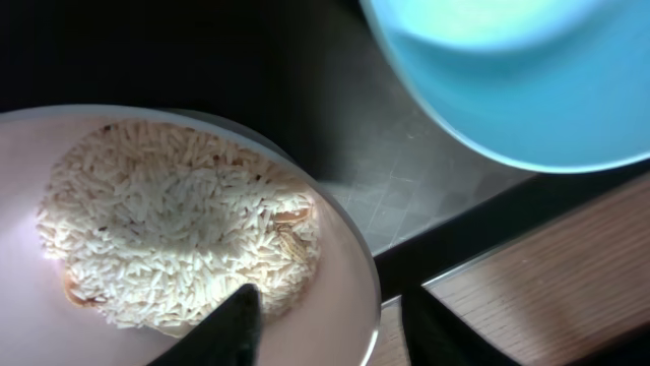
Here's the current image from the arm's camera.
TCP approach offset of the rice @ (166,198) - 0.9 inches
up/down move to align with the rice @ (166,198) (tool frame) - up: 0.8 inches
the rice @ (166,198) horizontal offset from tool tip - left: 2.0 inches
